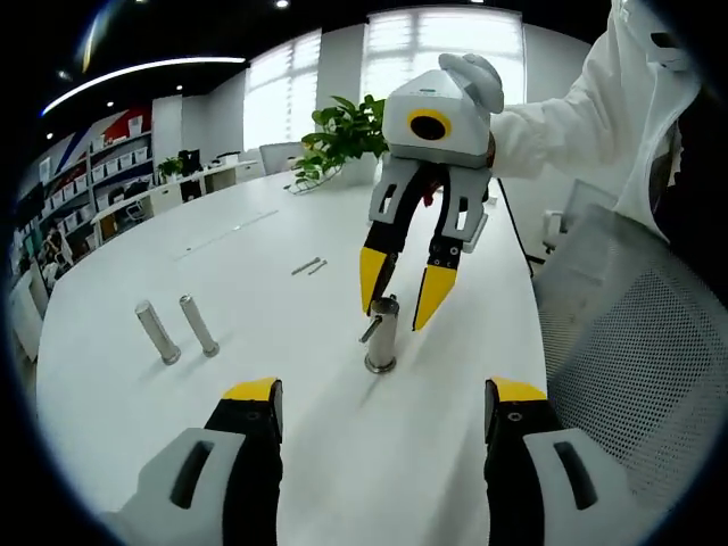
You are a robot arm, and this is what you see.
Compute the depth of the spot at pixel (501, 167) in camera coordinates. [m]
0.207 metres

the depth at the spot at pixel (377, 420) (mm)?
151 millimetres

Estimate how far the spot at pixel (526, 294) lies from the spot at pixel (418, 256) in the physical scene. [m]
0.175 metres

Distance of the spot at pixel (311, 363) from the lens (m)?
0.191 metres

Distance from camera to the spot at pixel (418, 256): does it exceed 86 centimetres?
no

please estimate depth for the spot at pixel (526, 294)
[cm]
29.7 centimetres

